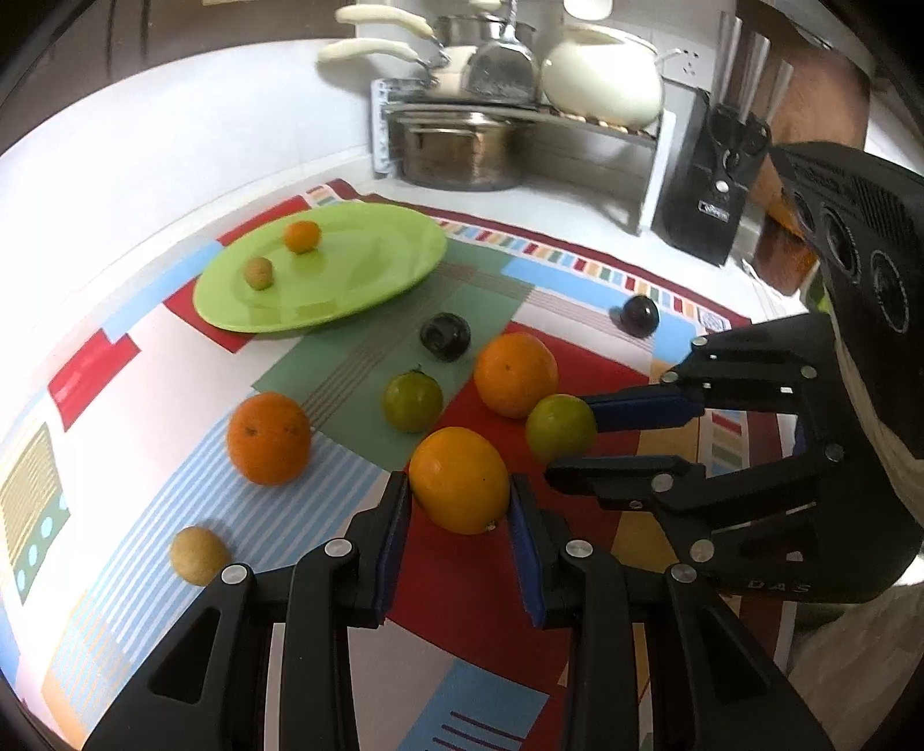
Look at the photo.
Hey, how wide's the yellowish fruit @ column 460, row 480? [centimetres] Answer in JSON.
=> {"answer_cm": 3.0}
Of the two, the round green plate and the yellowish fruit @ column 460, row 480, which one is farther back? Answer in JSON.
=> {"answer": "round green plate"}
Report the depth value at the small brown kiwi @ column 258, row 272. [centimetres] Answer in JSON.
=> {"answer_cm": 23.0}
